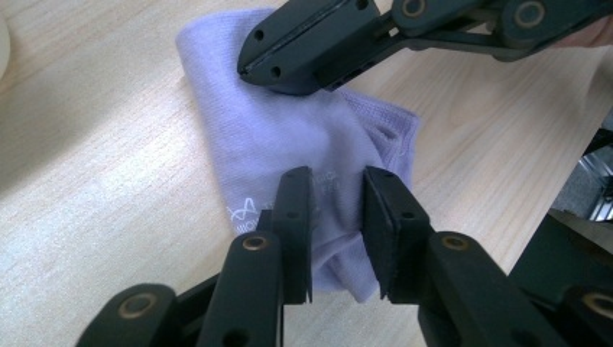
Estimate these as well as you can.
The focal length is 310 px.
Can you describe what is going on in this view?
A folded piece of soft fabric lies on a light wood-grain tabletop. Black gripper fingers reach in from the bottom edge, and another black gripper comes in from the top right and touches the fabric.

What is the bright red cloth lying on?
The cloth is lavender rather than bright red, and it is lying on a pale wood-grain surface.

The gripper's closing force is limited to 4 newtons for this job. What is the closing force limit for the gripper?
The closing force limit is 4 newtons.

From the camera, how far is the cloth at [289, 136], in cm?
9.2

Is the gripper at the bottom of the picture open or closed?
Partly open

